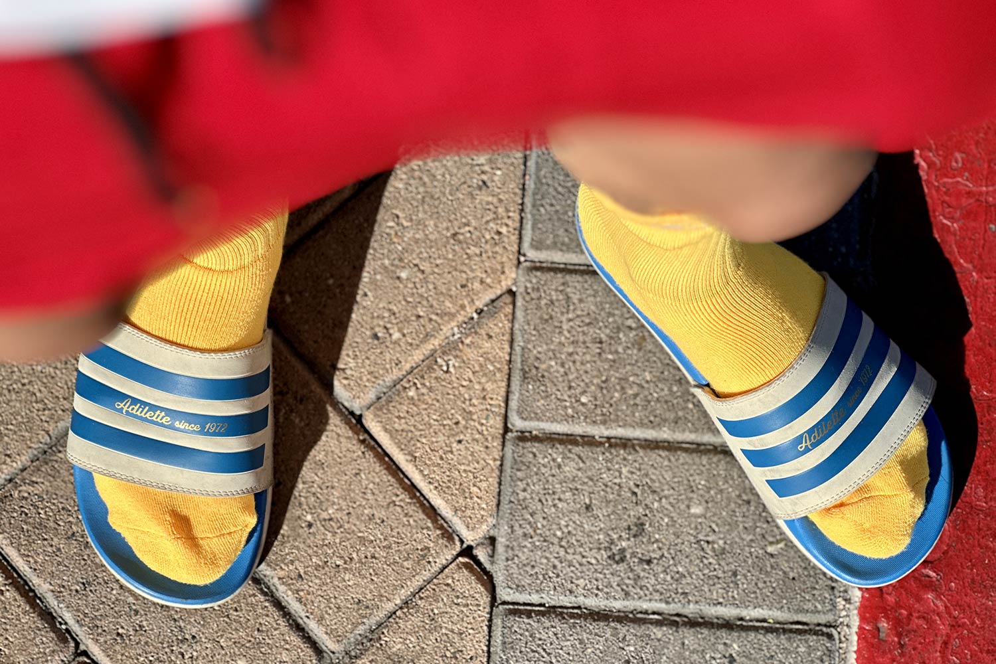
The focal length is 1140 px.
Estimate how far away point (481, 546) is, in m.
0.673
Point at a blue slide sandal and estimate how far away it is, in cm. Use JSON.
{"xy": [827, 432], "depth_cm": 62.7}
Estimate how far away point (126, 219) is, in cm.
37.0
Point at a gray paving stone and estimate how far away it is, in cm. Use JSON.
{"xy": [649, 534], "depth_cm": 67.3}
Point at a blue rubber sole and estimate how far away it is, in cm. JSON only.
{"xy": [805, 526], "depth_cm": 64.8}
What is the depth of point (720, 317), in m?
0.594
